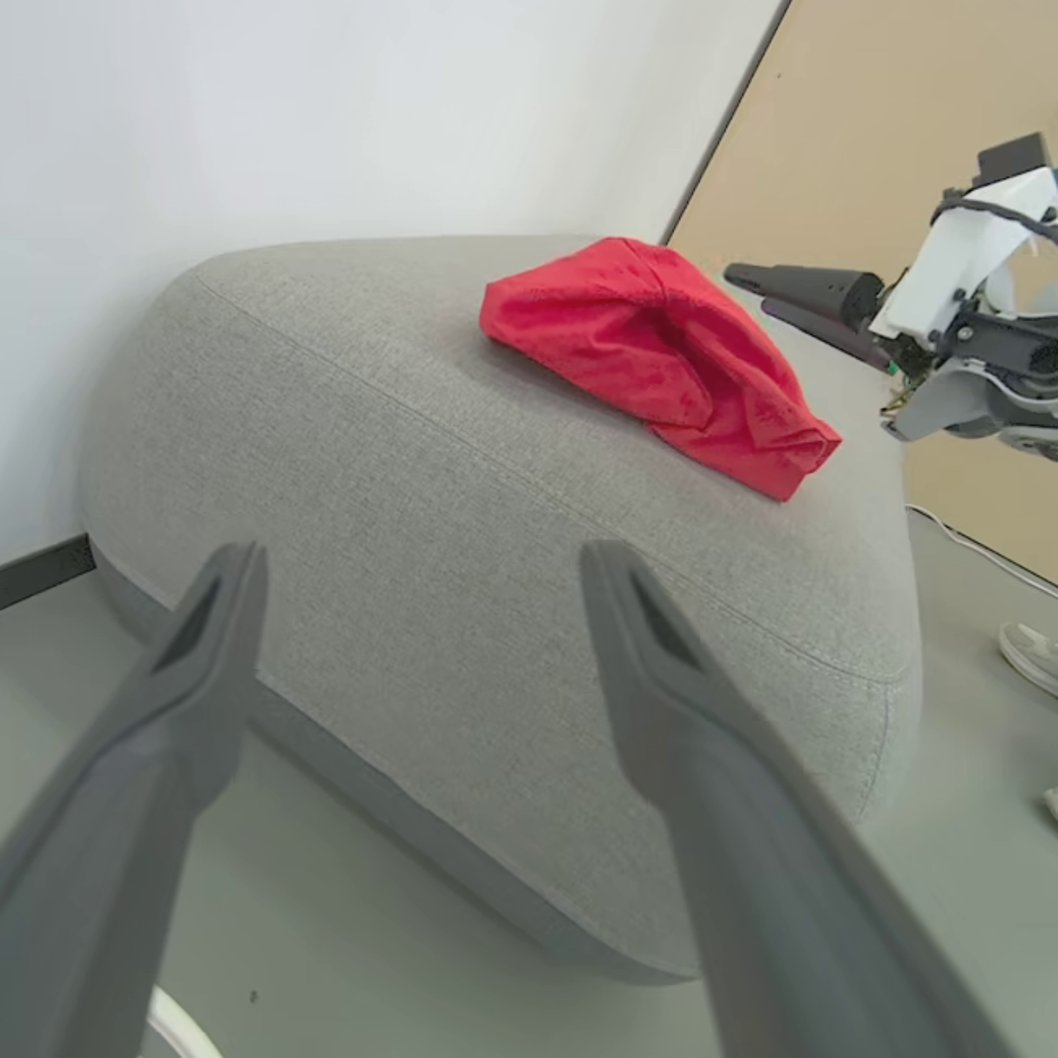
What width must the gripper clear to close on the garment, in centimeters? 8.6 cm
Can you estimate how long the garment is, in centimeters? 20.3 cm
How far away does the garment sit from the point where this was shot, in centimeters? 45.2 cm
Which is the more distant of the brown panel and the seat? the brown panel
